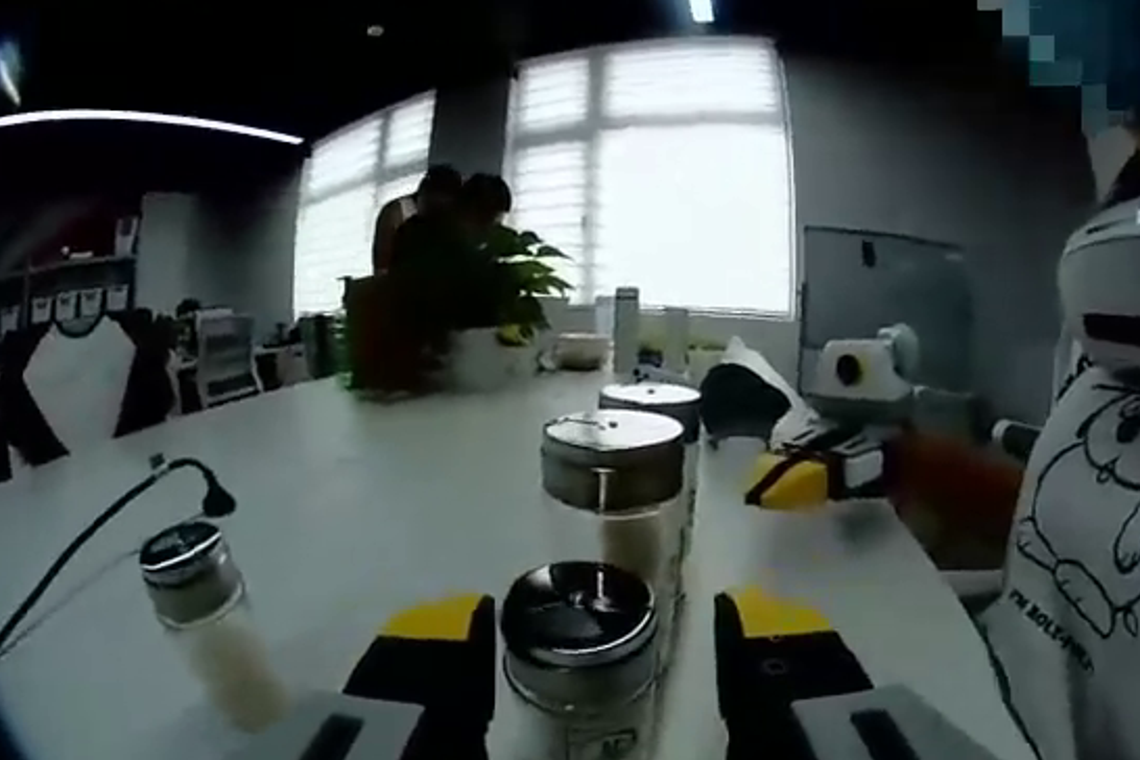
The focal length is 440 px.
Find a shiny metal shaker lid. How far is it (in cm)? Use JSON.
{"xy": [606, 460], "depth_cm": 14.9}
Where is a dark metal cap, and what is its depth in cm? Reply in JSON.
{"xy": [568, 612], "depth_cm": 11.3}
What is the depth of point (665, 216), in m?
2.296
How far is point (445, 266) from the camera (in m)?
0.839
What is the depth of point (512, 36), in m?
2.212
